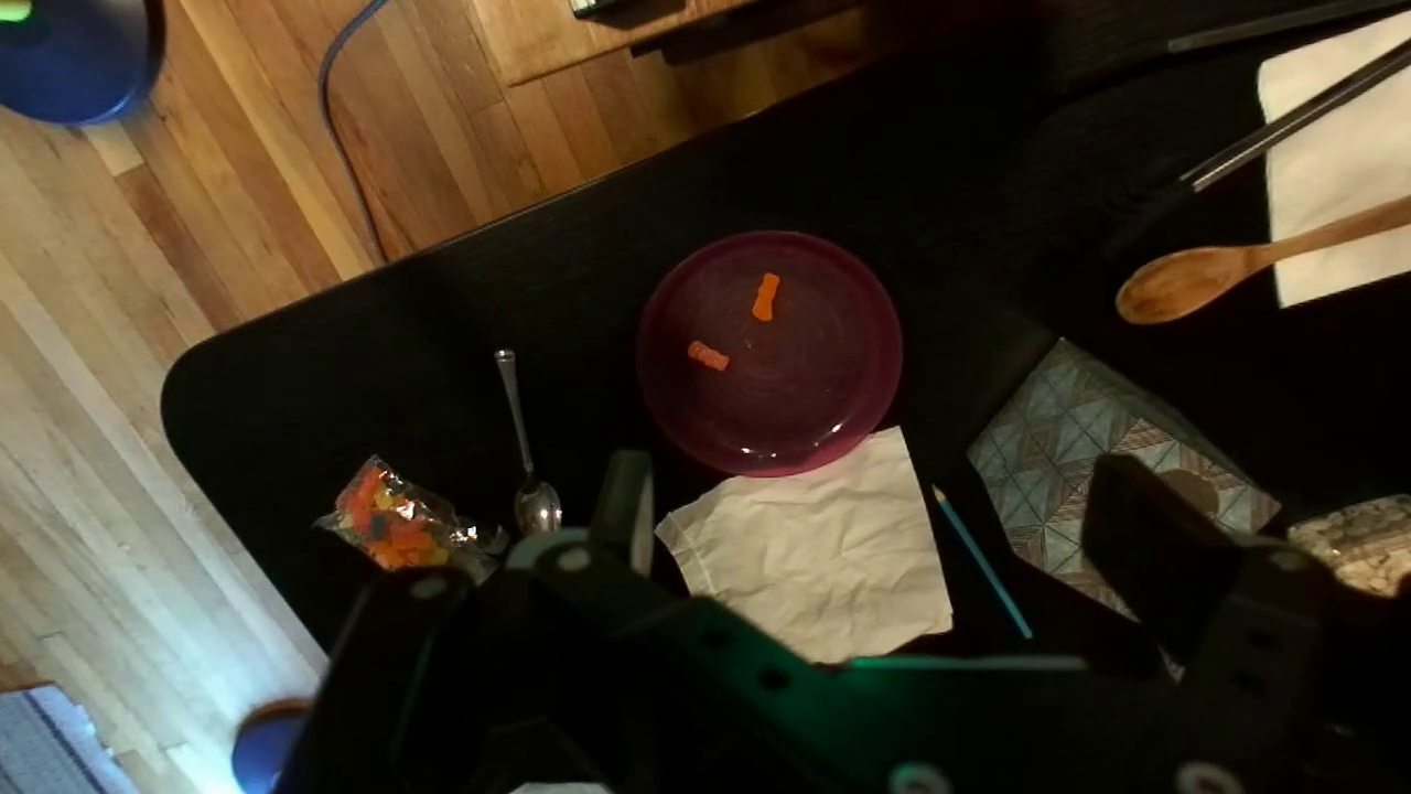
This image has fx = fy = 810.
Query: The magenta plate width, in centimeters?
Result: 18.5 cm
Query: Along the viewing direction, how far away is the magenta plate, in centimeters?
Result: 60.3 cm
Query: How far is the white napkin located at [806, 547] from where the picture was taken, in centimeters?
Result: 64.8 cm
